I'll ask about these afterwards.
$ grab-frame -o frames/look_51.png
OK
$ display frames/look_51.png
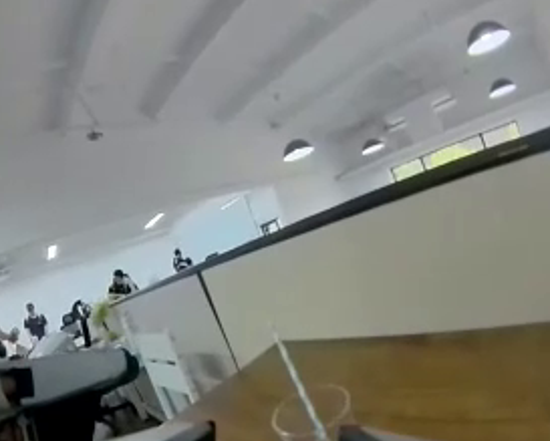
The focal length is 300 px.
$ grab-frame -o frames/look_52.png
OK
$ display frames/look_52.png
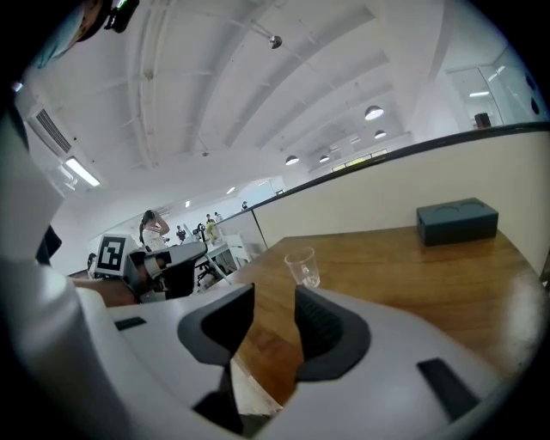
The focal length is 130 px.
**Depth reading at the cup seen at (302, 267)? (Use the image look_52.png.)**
Looks like 29.9cm.

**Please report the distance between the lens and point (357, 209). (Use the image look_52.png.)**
I'd estimate 50.3cm.

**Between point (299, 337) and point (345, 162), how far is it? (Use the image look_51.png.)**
Somewhere around 626.4cm.

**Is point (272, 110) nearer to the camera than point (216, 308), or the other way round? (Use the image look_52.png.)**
That would be point (216, 308).

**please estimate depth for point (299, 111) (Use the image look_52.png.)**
Roughly 353.3cm from the viewpoint.

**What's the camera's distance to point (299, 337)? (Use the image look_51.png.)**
Depth: 74.9cm.

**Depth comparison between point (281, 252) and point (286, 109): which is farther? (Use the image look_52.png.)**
Point (286, 109) is further.

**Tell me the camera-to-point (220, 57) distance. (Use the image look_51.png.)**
409.2cm.

